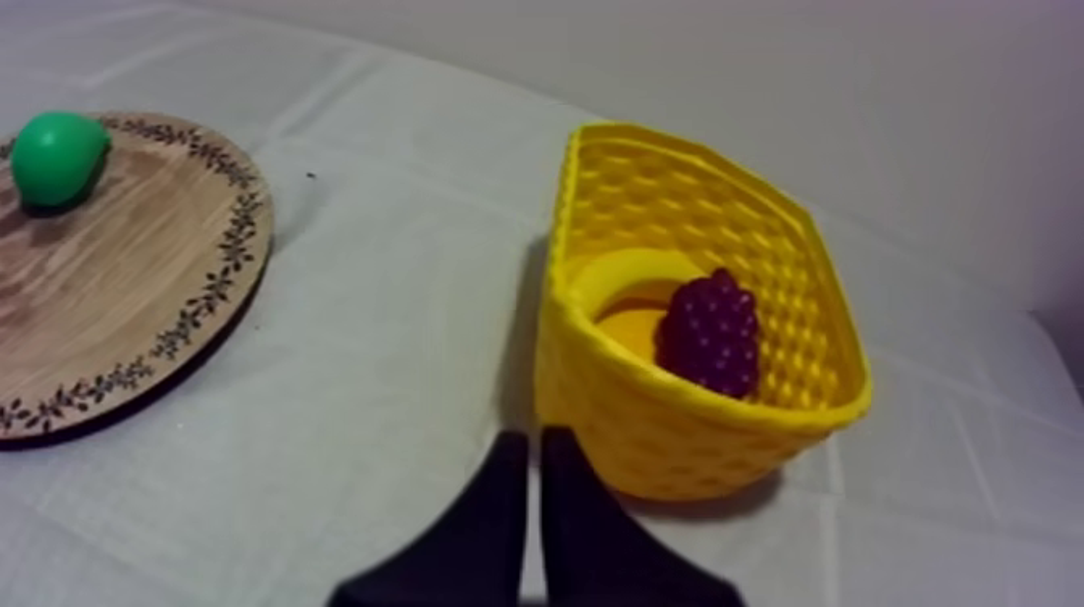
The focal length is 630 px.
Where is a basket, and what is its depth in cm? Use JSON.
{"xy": [678, 430], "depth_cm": 26.2}
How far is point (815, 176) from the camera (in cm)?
65.4
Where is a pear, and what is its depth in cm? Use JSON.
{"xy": [58, 159], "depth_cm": 30.2}
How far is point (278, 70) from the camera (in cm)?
52.0
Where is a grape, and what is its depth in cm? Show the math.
Pixel: (712, 331)
Edge pixels: (657, 333), (758, 333)
Span in the image = 758 − 657 = 101 px
Actual span ≈ 6.5 cm
Distance from the camera = focal length × actual span / span in the image = 630 × 6.5 / 101 = 40.5 cm
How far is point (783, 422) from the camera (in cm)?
25.1
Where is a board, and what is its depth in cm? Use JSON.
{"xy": [112, 291], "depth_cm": 29.8}
